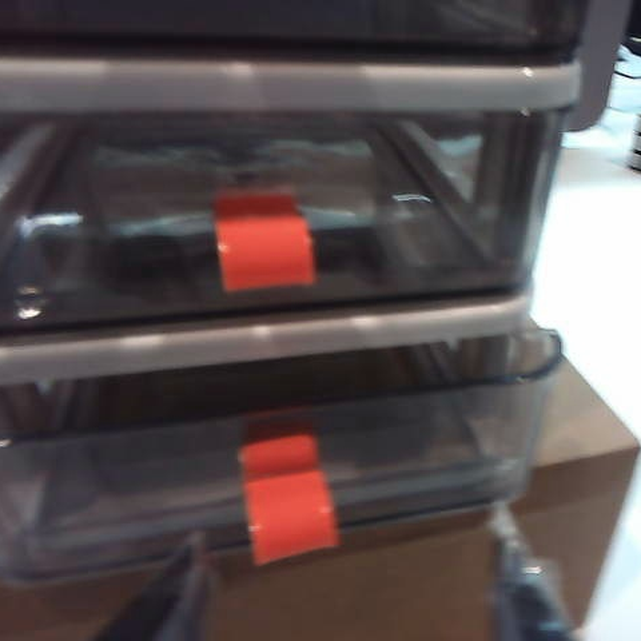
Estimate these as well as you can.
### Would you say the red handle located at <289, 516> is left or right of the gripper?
left

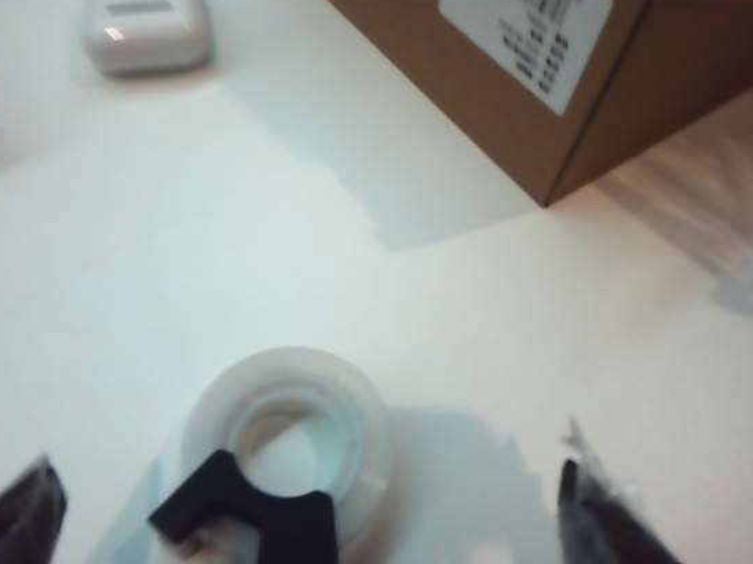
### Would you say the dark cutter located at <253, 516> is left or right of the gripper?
left

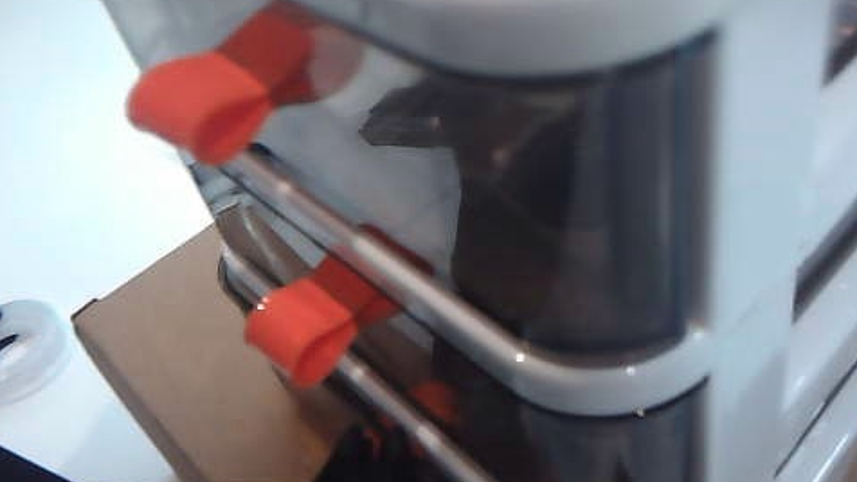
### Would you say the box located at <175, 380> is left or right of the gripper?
left

